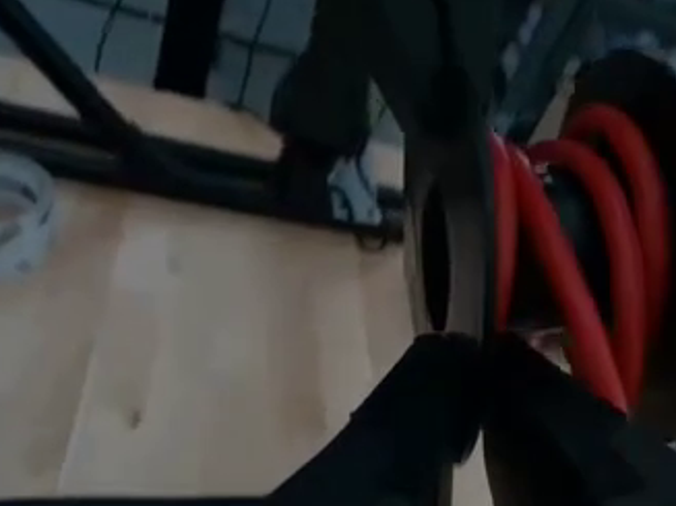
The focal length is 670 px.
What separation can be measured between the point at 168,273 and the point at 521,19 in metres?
2.486

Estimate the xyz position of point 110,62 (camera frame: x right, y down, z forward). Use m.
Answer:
(-0.714, -0.603, 2.192)

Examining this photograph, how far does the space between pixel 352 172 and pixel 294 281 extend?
0.437 ft

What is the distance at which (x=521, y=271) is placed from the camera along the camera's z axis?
0.350 ft

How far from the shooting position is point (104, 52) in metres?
2.229

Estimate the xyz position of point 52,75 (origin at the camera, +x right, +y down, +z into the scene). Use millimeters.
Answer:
(-227, -143, 558)

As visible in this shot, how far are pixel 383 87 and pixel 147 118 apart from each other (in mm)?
649

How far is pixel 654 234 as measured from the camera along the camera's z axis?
0.104m

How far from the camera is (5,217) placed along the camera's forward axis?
1.848 ft

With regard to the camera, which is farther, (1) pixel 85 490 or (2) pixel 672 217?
(1) pixel 85 490

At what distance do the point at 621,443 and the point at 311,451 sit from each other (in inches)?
17.55

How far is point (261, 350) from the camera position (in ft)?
1.792

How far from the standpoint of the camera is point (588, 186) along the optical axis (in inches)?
4.27

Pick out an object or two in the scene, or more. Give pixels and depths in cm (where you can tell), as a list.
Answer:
- wound wire [552,244]
- small black spool [666,222]: 10.5 cm

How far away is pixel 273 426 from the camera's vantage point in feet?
1.633

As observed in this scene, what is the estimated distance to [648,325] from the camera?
0.106 meters

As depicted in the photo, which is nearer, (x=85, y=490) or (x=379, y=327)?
(x=85, y=490)

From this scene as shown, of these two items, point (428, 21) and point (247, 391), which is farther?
point (247, 391)
